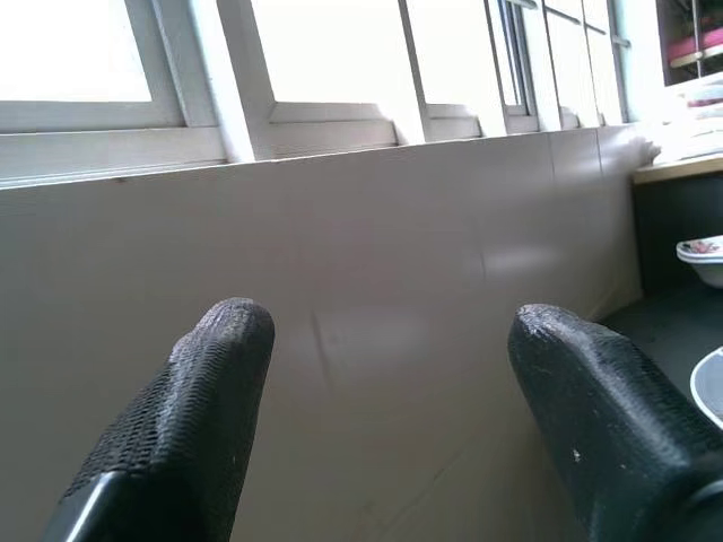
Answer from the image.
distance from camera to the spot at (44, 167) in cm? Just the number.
24.0
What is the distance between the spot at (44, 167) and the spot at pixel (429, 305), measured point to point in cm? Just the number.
25.6
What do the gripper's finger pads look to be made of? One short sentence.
They look like black textured rubber.
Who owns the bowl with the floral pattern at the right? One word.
Unknown
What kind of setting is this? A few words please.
Indoors, beside a tiled wall under windows
